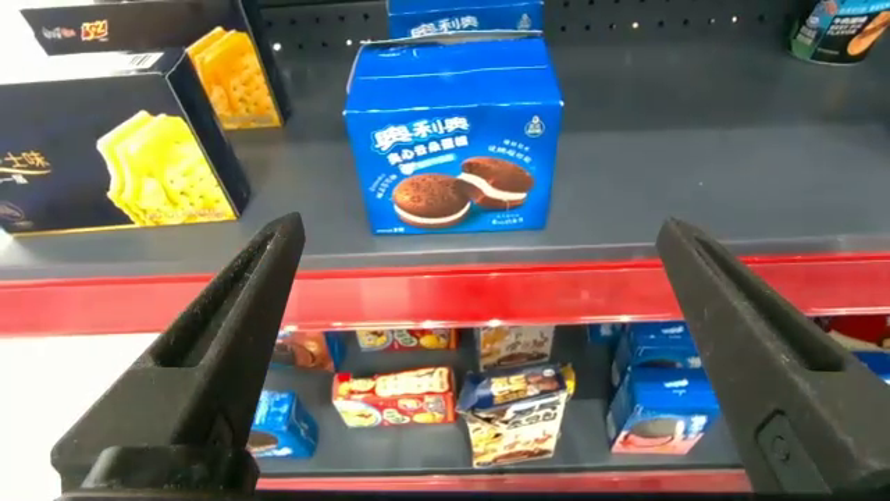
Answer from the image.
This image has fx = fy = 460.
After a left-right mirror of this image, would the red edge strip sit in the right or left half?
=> left
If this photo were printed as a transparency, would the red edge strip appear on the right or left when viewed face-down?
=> left
